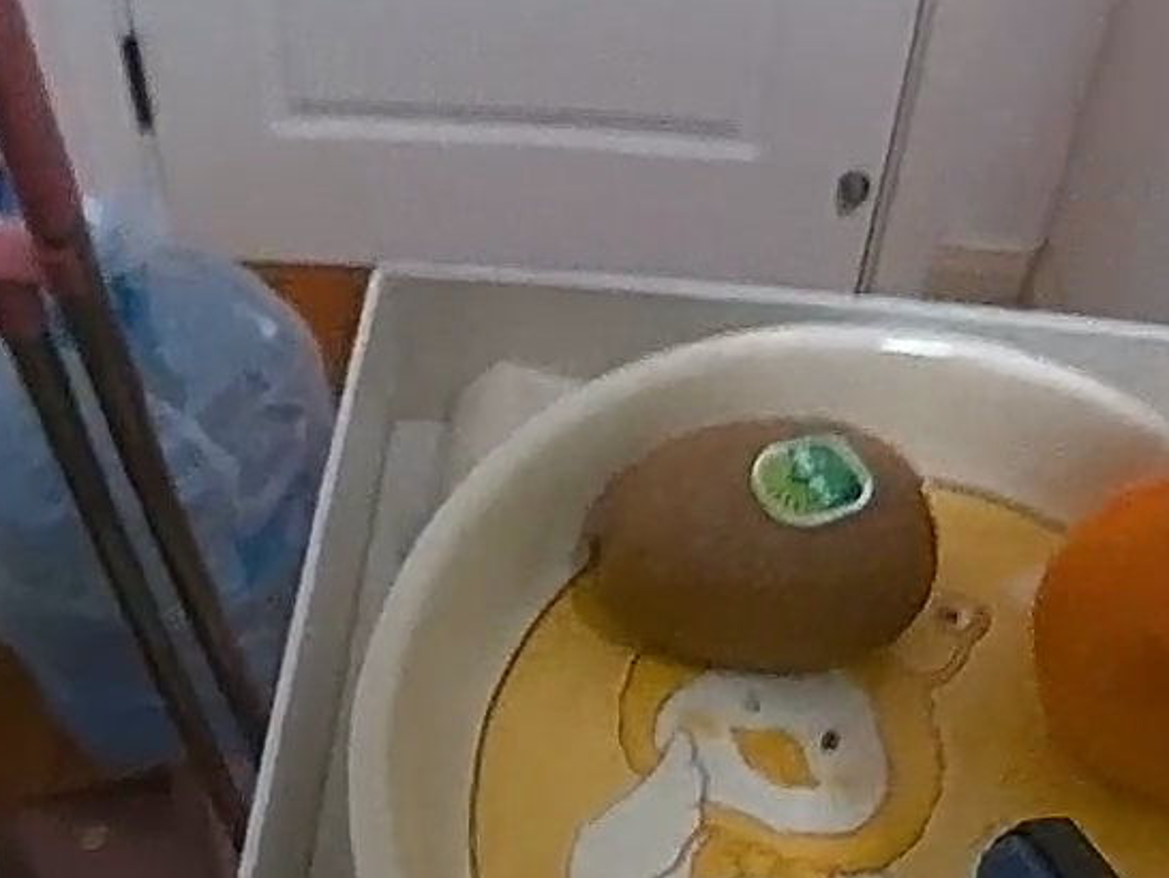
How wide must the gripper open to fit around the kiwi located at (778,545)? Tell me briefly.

6.2 centimeters or so.

